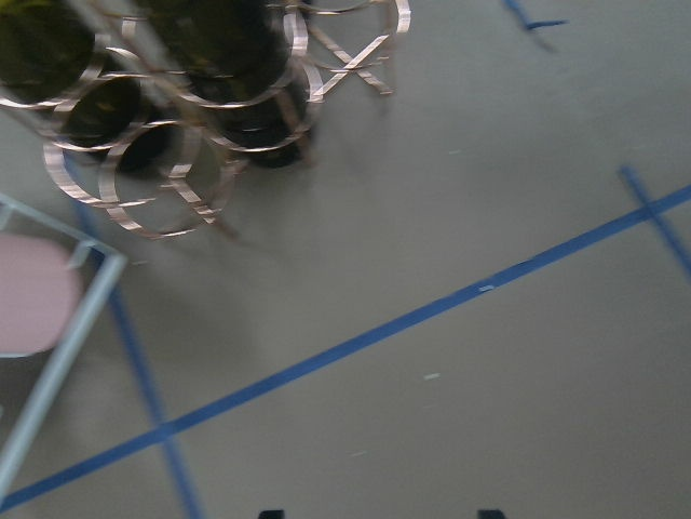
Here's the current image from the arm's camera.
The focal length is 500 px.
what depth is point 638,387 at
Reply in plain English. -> I'd estimate 34.7 centimetres.
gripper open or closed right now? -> It looks open, with the two dark tips at the bottom edge set well apart.
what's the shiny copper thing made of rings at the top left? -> It's a metal wire rack, most likely a wine rack.
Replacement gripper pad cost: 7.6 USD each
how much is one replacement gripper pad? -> 7.6 USD
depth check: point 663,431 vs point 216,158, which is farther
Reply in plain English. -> Farther: point 216,158
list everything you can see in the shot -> A copper-coloured wire rack holding dark green bottles, a light grey frame with a pink rounded object in it, and blue tape lines on a grey surface.
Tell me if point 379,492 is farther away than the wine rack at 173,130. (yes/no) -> no
